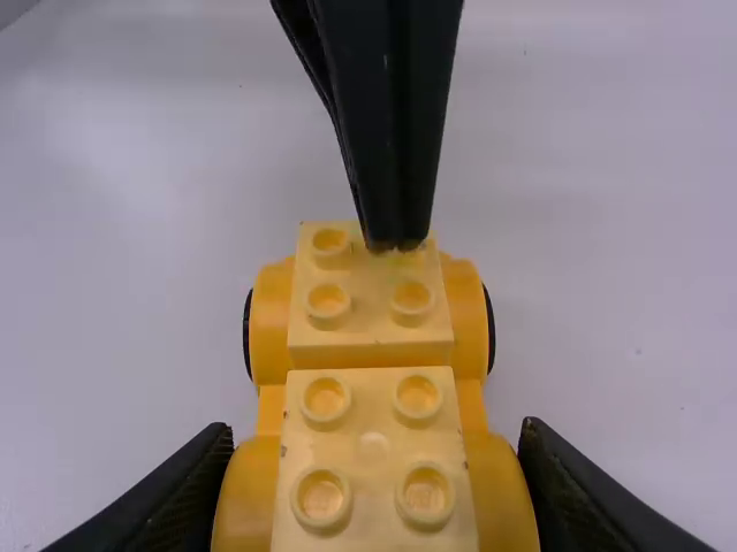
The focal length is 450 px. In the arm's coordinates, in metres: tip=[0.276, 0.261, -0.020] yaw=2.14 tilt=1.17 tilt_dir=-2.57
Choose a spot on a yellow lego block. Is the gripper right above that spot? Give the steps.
Yellow lego block: pixel (374, 480)
Spot straight below the gripper: (373, 446)
Gap right in the picture ≈ 0.000 m
Gap up in the picture ≈ -0.013 m
Picture right, in the arm's axes = (cos(yaw), sin(yaw)) = (cos(2.14), sin(2.14)) = (-0.539, 0.842)
Picture up, in the arm's axes = (-sin(yaw), cos(yaw)) = (-0.842, -0.539)
Move = gap right × picture right + gap up × picture up = 0.000 × (-0.539, 0.842) + (-0.013) × (-0.842, -0.539) = (0.011, 0.007) m
Target = tip + move = (0.276, 0.261) + (0.011, 0.007) = (0.287, 0.268) m
Distance to move = √(0.011² + 0.007²) = 0.013 m
Lined up (within 0.02 m)? 0.013 < 0.02, so yes
